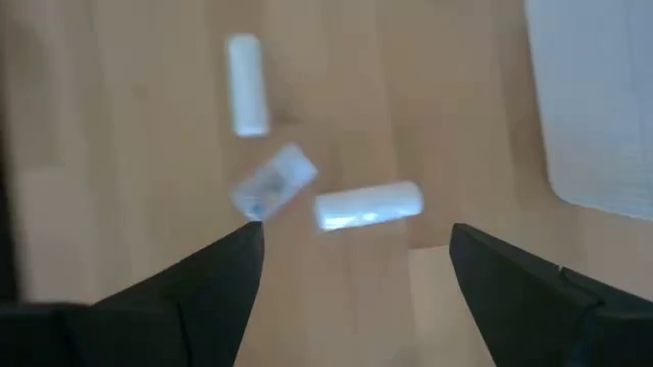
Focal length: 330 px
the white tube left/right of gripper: right
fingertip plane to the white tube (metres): 0.133
